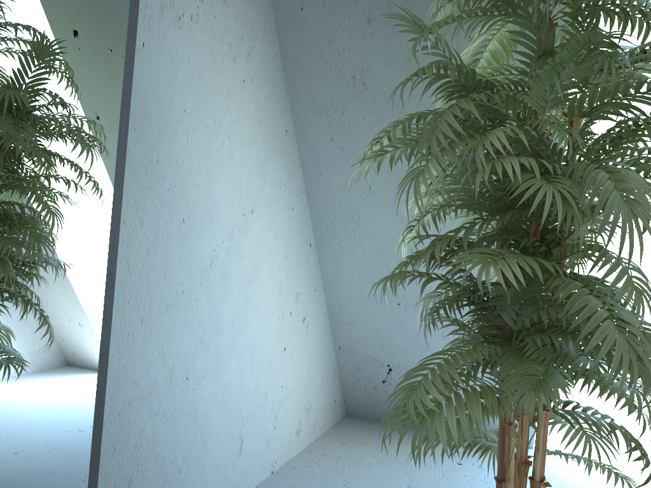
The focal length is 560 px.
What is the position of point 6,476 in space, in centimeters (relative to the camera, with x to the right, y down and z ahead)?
(-70, 51, 124)

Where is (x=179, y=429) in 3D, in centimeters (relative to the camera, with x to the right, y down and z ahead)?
(-47, 60, 183)

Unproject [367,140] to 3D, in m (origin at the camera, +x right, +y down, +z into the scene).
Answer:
(0.18, -0.45, 2.44)

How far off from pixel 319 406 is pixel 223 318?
49.8 inches

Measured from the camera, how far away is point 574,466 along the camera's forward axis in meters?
2.96

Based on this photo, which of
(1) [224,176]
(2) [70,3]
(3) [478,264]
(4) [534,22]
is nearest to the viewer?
(3) [478,264]

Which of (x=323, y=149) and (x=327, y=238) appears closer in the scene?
(x=323, y=149)

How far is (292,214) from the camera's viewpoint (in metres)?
2.57

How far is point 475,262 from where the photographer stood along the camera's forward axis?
1.15 m

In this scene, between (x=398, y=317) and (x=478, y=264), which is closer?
(x=478, y=264)

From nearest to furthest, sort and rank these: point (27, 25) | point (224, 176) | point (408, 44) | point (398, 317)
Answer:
point (27, 25)
point (224, 176)
point (408, 44)
point (398, 317)

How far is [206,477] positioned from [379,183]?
1395 millimetres

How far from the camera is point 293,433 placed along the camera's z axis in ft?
9.06

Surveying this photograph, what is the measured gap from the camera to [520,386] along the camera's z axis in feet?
3.75

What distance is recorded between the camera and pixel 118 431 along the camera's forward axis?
1.55 meters

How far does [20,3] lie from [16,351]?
0.75 meters

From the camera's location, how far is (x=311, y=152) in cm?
257

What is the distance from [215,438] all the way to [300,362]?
31.1 inches

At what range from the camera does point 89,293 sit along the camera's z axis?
144 centimetres

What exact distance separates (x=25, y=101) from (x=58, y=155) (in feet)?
0.46

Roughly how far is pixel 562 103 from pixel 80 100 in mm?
1209

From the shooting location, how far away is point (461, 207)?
152cm

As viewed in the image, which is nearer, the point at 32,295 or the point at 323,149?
the point at 32,295
